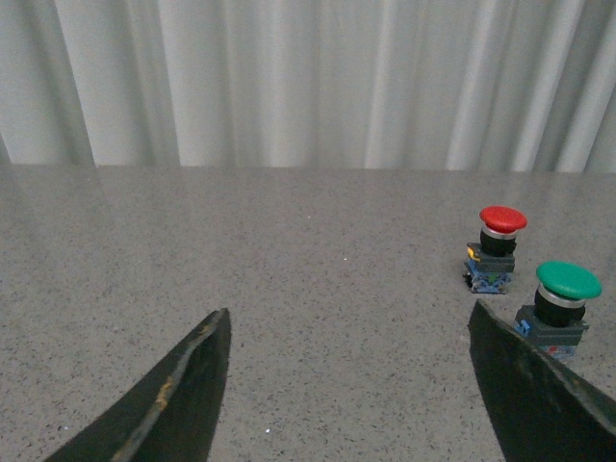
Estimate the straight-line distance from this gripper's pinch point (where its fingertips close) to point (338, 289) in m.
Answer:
0.27

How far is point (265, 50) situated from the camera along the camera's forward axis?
0.59 meters

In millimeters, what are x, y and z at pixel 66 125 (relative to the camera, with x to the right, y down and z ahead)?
(-422, -195, 667)

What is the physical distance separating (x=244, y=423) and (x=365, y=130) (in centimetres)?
51.4

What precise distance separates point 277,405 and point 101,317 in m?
0.18

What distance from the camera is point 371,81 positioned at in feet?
1.98

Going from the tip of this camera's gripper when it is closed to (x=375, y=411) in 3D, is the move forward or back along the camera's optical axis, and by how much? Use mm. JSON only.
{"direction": "forward", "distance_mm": 148}

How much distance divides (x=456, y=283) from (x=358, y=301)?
4.04 inches

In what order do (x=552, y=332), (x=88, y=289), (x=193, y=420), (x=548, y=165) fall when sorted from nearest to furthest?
1. (x=193, y=420)
2. (x=552, y=332)
3. (x=88, y=289)
4. (x=548, y=165)

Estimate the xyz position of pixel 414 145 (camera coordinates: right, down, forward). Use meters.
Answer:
(0.185, -0.158, 0.666)

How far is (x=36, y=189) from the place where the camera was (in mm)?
585

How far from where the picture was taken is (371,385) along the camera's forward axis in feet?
0.88

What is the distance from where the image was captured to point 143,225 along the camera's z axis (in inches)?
18.78

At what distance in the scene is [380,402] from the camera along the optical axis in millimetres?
255

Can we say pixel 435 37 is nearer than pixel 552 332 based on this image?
No

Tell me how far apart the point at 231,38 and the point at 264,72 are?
0.07m

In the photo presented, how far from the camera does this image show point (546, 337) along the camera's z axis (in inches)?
10.47

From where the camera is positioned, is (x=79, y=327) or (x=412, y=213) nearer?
(x=79, y=327)

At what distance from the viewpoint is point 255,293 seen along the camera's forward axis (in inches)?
14.16

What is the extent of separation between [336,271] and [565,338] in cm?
19.9

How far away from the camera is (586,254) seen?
0.42m

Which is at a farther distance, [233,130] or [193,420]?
[233,130]

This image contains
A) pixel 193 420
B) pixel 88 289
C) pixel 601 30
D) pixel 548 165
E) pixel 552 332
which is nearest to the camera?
pixel 193 420

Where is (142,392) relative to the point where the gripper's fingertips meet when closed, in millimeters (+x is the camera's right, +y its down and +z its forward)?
(-38, 6, -33)

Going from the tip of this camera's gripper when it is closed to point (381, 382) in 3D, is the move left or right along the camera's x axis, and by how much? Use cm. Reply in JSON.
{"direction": "right", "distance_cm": 4.3}

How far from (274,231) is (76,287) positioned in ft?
0.70

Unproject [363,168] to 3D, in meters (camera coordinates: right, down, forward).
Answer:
(0.097, -0.118, 0.671)
